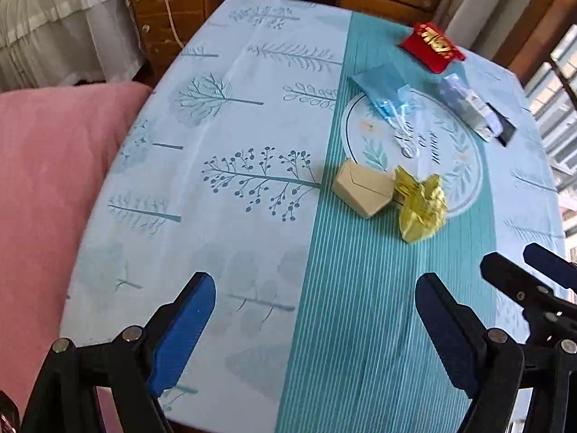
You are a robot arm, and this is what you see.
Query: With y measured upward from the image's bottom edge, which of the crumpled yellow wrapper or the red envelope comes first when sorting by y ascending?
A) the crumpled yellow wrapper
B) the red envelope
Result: A)
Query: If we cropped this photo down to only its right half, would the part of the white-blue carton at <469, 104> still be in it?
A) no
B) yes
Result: B)
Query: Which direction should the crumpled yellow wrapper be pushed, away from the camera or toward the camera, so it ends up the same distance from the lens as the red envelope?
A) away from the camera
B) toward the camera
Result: A)
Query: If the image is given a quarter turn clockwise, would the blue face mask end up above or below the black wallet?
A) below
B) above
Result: B)
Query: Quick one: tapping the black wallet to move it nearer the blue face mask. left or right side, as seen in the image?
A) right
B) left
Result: A)
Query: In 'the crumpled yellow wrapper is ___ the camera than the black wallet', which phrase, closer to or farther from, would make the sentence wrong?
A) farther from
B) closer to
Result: A)
